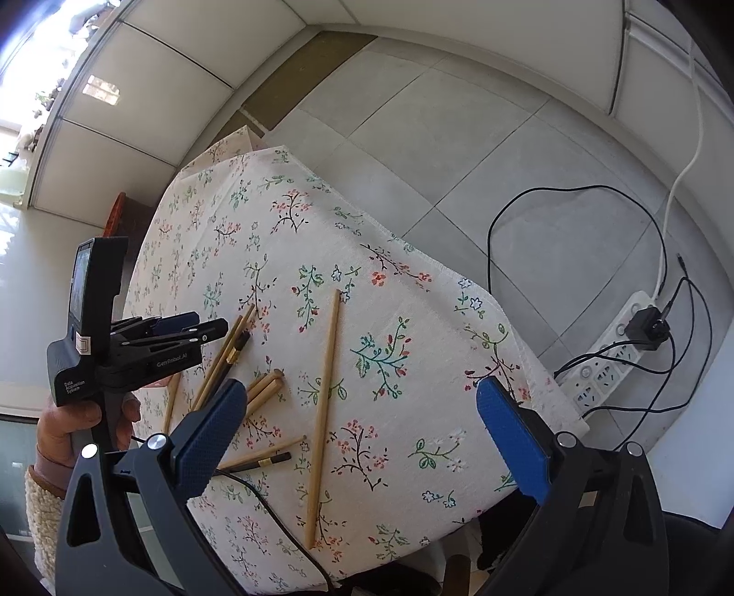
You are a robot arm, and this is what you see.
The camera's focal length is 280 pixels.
How far is the surface at <232, 368> to the surface at <275, 285>? Roughly is fine.
Approx. 101 mm
What is the depth value of the surface at <414, 361>? Roughly is fine.
Approx. 175 mm
Work out which of the surface at <493, 146> and the surface at <275, 285> is closer to the camera.
The surface at <275, 285>
Let me know the depth of the surface at <395, 250>. Roughly is fine.
Approx. 237 mm
